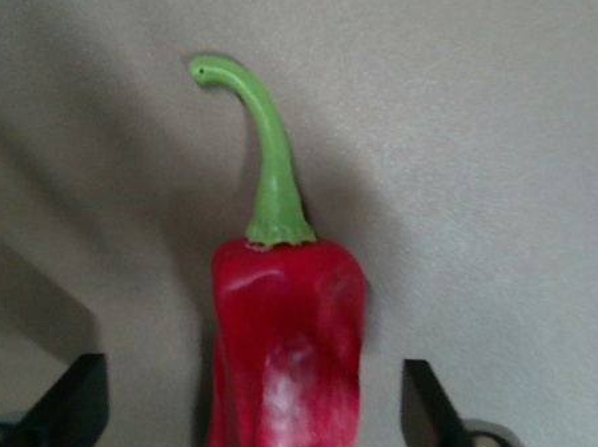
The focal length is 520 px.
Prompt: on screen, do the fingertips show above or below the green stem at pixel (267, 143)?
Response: below

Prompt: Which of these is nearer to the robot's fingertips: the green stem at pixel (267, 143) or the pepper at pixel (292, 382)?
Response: pepper

